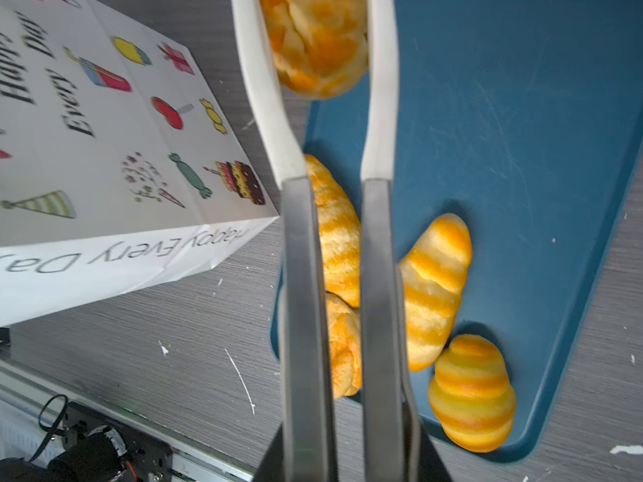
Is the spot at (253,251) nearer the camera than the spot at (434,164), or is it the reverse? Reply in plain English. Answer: The spot at (434,164) is nearer the lens.
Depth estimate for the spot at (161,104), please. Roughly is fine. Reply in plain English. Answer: 11 inches or so.
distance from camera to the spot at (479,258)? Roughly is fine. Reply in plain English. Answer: Its depth is about 11 inches.
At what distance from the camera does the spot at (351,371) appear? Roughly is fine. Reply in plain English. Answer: The camera is 11 inches from the spot at (351,371).
